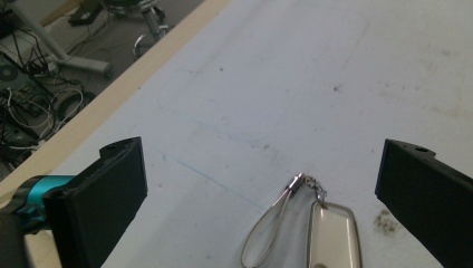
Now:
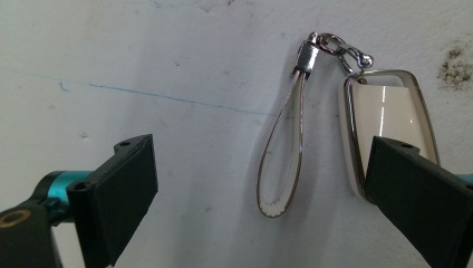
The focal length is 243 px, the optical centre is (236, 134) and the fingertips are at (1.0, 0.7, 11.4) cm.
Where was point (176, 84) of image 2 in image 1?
[222, 176]
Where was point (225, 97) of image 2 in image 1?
[246, 192]
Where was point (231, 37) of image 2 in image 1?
[260, 163]
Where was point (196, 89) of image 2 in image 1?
[232, 183]
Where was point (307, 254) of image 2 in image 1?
out of view
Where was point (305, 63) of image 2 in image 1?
[290, 183]
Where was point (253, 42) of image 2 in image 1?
[271, 169]
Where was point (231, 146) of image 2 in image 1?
[238, 221]
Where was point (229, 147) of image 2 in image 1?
[237, 222]
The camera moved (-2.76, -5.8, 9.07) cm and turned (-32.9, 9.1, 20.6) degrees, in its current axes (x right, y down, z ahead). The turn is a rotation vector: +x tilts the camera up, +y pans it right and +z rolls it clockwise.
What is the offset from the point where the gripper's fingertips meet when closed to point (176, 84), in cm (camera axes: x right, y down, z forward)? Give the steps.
Match in image 1: (222, 176)
Lens distortion: small
Without the rotation = (222, 176) rotated by (32.9, -9.1, -20.6) degrees = (170, 43)
Disparity in y = 43 − 84 = -41 px
Pixels from centre = 43 − 134 = -91 px
Depth = (focal length × move down − pixels from centre × move ahead) ÷ disparity = (243 × (-5.8) − (-91) × 9.07) ÷ (-41) = (-1409.4 − (-825.37)) ÷ (-41) = -584.03 ÷ (-41) = 14.2 cm
Right of the camera = (x − centre x) × depth ÷ focal length = (176 − 236) × 14.2 ÷ 243 = -3.5 cm
Down from the camera = (y − centre y) × depth ÷ focal length = (84 − 134) × 14.2 ÷ 243 = -2.9 cm
From the fingertips = (right, down, depth) − fingertips = (-3.5, -2.9, 14.2) − (1.0, 0.7, 11.4) = (-4.5, -3.6, 2.8) cm
Is that point where the fingertips would close? no
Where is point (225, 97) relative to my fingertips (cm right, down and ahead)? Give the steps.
Match in image 1: (246, 192)
Lens distortion: small
Without the rotation = (246, 192) rotated by (32.9, -9.1, -20.6) degrees = (201, 51)
Disparity in y = 51 − 97 = -46 px
Pixels from centre = 51 − 134 = -83 px
Depth = (focal length × move down − pixels from centre × move ahead) ÷ disparity = (243 × (-5.8) − (-83) × 9.07) ÷ (-46) = (-1409.4 − (-752.81)) ÷ (-46) = -656.59 ÷ (-46) = 14.3 cm
Right of the camera = (x − centre x) × depth ÷ focal length = (225 − 236) × 14.3 ÷ 243 = -0.6 cm
Down from the camera = (y − centre y) × depth ÷ focal length = (97 − 134) × 14.3 ÷ 243 = -2.2 cm
From the fingertips = (right, down, depth) − fingertips = (-0.6, -2.2, 14.3) − (1.0, 0.7, 11.4) = (-1.6, -2.9, 2.9) cm
Is that point where the fingertips would close? no
